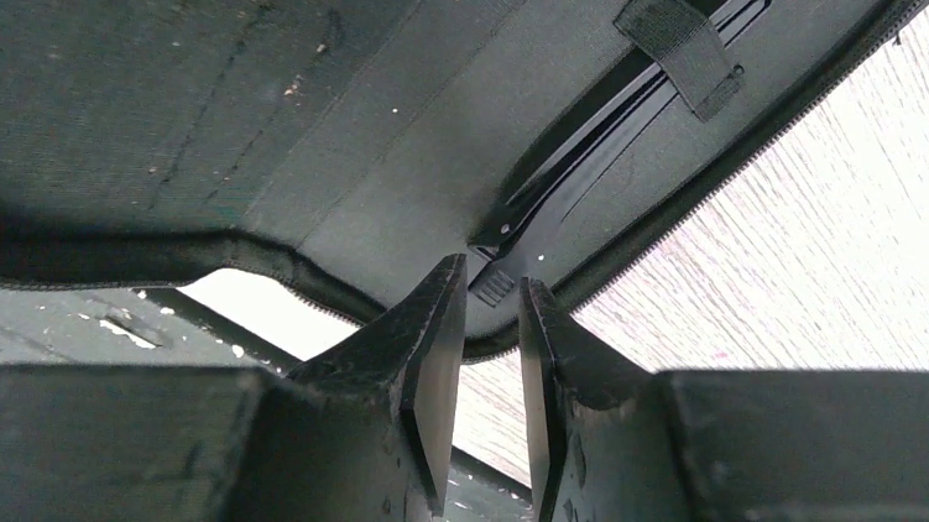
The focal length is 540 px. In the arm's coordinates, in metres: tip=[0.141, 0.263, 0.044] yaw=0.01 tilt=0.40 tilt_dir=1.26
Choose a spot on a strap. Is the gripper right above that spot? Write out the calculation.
Strap: at (661, 24)
Where the gripper would land: (474, 235)
Offset right in the image ≈ 0.052 m
Offset up in the image ≈ 0.065 m
Image right, in the arm's axes = (cos(yaw), sin(yaw)) = (cos(0.01), sin(0.01)) = (1.000, 0.010)
Image up, in the arm's axes = (-sin(yaw), cos(yaw)) = (-0.010, 1.000)
Move = offset right * image right + offset up * image up = 0.052 * (1.000, 0.010) + 0.065 * (-0.010, 1.000) = (0.051, 0.066) m
New position = tip + move = (0.141, 0.263) + (0.051, 0.066) = (0.192, 0.329) m
Distance to move = sqrt(0.051^2 + 0.066^2) = 0.083 m
Lined up (within 0.02 m)? 0.083 >= 0.02, so no
